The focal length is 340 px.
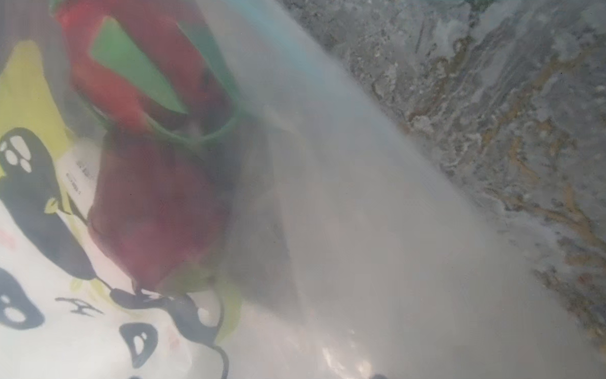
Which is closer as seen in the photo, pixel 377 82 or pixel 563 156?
pixel 563 156

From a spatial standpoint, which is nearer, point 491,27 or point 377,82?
point 491,27

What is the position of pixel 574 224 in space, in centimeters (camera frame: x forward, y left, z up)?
(11.9, -8.4, -1.1)

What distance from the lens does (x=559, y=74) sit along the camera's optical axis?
0.123 metres

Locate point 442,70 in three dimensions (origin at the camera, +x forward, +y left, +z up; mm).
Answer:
(146, -54, 44)

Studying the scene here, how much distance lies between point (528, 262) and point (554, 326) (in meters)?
0.020

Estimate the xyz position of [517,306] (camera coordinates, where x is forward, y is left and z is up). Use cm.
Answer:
(13.0, -7.4, -3.9)

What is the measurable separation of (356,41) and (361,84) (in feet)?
0.065

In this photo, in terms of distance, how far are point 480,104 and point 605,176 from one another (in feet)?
0.138

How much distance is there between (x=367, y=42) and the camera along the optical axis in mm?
168

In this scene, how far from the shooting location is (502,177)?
5.20 inches

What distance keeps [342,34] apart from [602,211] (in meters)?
0.122

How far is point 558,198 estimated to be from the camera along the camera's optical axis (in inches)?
4.80

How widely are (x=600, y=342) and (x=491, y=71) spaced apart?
0.089m

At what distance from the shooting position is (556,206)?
0.122m

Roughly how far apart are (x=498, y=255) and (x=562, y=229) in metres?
0.021

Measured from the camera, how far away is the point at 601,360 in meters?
0.115

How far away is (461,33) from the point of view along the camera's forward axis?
141 mm

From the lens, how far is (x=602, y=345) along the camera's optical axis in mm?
115

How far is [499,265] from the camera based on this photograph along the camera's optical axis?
0.134 meters

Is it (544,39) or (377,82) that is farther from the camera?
(377,82)
